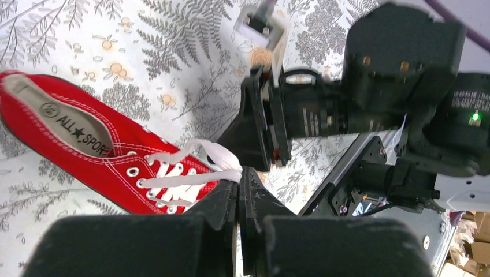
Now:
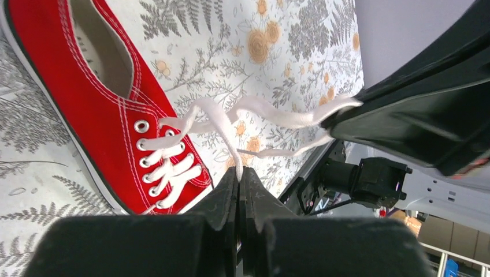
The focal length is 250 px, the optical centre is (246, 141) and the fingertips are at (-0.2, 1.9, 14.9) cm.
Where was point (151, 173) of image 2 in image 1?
[161, 199]
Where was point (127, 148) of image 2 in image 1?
[131, 190]
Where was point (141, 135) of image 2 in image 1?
[136, 178]
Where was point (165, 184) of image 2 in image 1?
[177, 201]
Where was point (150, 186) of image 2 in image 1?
[166, 207]
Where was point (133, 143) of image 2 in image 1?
[133, 185]
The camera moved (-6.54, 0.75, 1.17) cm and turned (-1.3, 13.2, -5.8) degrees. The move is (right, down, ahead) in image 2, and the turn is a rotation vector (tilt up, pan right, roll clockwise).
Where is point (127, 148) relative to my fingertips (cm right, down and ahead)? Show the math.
Match in image 1: (131, 190)
Lens distortion: small
Corrected for the turn = (131, 190) rotated by (1.3, -13.2, 5.8) degrees = (47, 174)
Parallax in x = 47 - 127 = -80 px
Pixels from centre = 47 - 246 = -199 px
Depth = (focal length * move right - pixels from centre * move ahead) / parallax = (250 * (-6.54) - (-199) * 1.17) / (-80) = (-1635 - (-232.83)) / (-80) = -1402.17 / (-80) = 17.5 cm
Right of the camera = (x - centre x) * depth / focal length = (127 - 246) * 17.5 / 250 = -8.3 cm
Down from the camera = (y - centre y) * depth / focal length = (148 - 141) * 17.5 / 250 = 0.5 cm
Offset = (right, down, depth) - fingertips = (-8.3, 0.5, 17.5) - (-0.2, 1.9, 14.9) = (-8.1, -1.4, 2.6) cm
Between the fingers? no
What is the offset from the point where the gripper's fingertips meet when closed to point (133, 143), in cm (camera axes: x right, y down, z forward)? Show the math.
Match in image 1: (133, 185)
Lens distortion: small
Corrected for the turn = (133, 185) rotated by (1.3, -13.2, 5.8) degrees = (50, 169)
Parallax in x = 50 - 133 = -83 px
Pixels from centre = 50 - 246 = -196 px
Depth = (focal length * move right - pixels from centre * move ahead) / parallax = (250 * (-6.54) - (-196) * 1.17) / (-83) = (-1635 - (-229.32)) / (-83) = -1405.68 / (-83) = 16.9 cm
Right of the camera = (x - centre x) * depth / focal length = (133 - 246) * 16.9 / 250 = -7.6 cm
Down from the camera = (y - centre y) * depth / focal length = (143 - 141) * 16.9 / 250 = 0.1 cm
Offset = (right, down, depth) - fingertips = (-7.6, 0.1, 16.9) - (-0.2, 1.9, 14.9) = (-7.4, -1.8, 2.0) cm
Between the fingers? no
